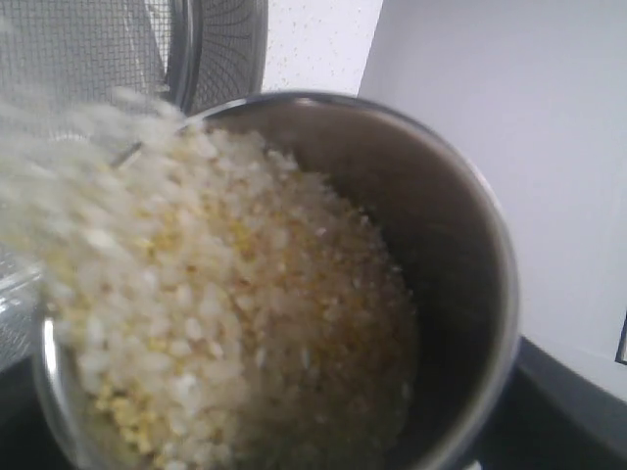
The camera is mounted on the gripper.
the point at (595,233) z distance from camera = 82.0 centimetres
distance the point at (555,315) to the point at (583,248) = 12.3 centimetres
the point at (618,279)–the point at (623,301) distance = 3.5 centimetres
Euclidean the point at (24,47)–the point at (595,233) = 87.0 centimetres
distance camera to the point at (24,47) = 18.1 centimetres
depth reading for the point at (555,315) = 82.1 centimetres
nearer item, the point at (459,58) vs the point at (583,248) = The point at (583,248)
sensor-to-point at (623,301) distance = 79.1 centimetres
